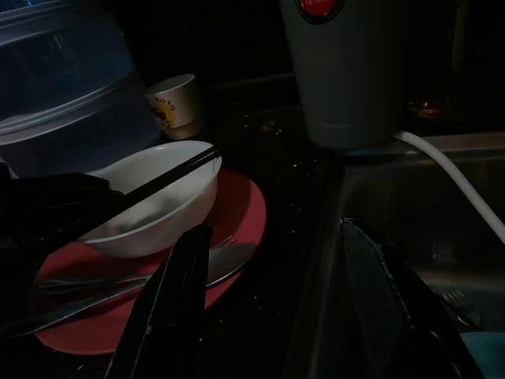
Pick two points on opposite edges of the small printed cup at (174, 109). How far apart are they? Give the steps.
True size ≈ 7.5 cm
Endpoints: (154, 115), (201, 101)
Apparent size = √((201 − 154)² + (115 − 101)²) = 49 px
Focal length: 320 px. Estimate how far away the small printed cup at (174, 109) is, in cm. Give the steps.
Distance from the camera = focal length × true size ÷ apparent size = 320 × 7.5 ÷ 49 = 49.0 cm
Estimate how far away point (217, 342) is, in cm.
19.8
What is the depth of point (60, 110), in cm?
39.1
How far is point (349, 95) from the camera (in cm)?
31.0
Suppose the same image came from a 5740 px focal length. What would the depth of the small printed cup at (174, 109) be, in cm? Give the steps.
Distance from the camera = focal length × true size ÷ apparent size = 5740 × 7.5 ÷ 49 = 878.6 cm
